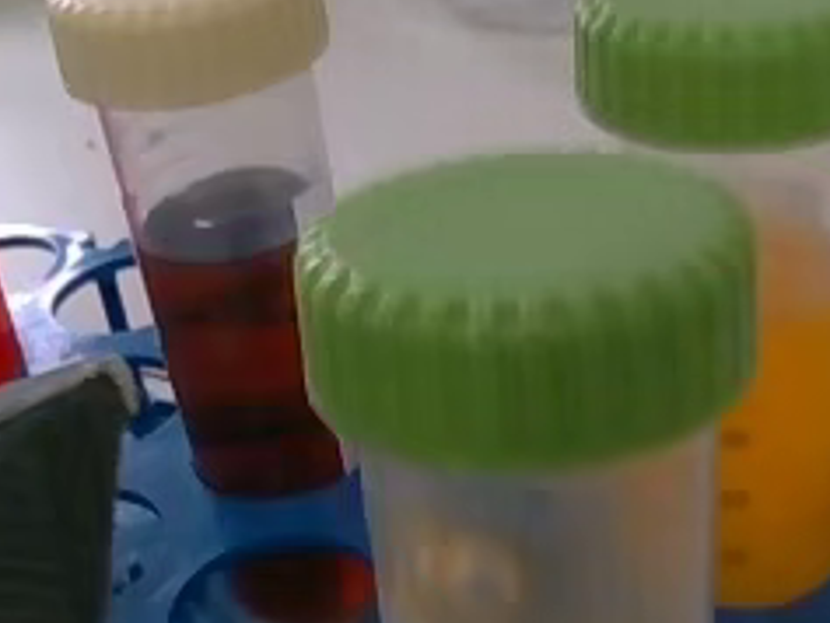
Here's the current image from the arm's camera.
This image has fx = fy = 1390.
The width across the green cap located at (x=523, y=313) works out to 3.4 cm.
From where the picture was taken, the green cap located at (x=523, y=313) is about 9.1 cm away.
